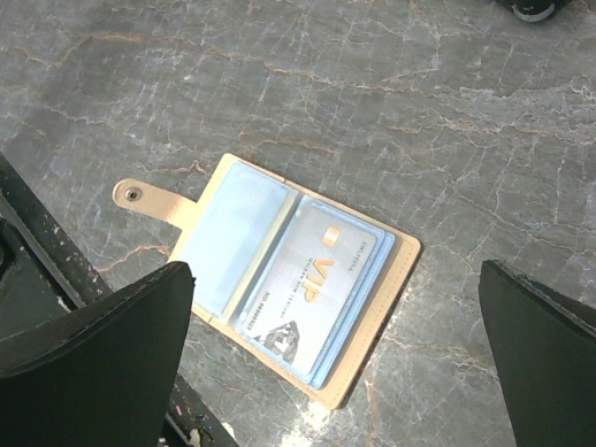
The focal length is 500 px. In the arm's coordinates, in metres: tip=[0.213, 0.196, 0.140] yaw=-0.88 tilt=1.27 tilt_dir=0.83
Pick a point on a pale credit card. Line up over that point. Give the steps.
Pale credit card: at (296, 303)
Where the gripper would land: (435, 324)
Offset right in the image ≈ -0.078 m
Offset up in the image ≈ 0.015 m
Image right, in the arm's axes = (cos(yaw), sin(yaw)) = (cos(-0.88), sin(-0.88)) = (0.637, -0.771)
Image up, in the arm's axes = (-sin(yaw), cos(yaw)) = (0.771, 0.637)
Move = offset right × image right + offset up × image up = -0.078 × (0.637, -0.771) + 0.015 × (0.771, 0.637) = (-0.038, 0.070) m
Target = tip + move = (0.213, 0.196) + (-0.038, 0.070) = (0.175, 0.266) m
Length of the move = √((-0.038)² + 0.070²) = 0.080 m
Lined up already (within 0.02 m)? 0.080 ≥ 0.02, so no
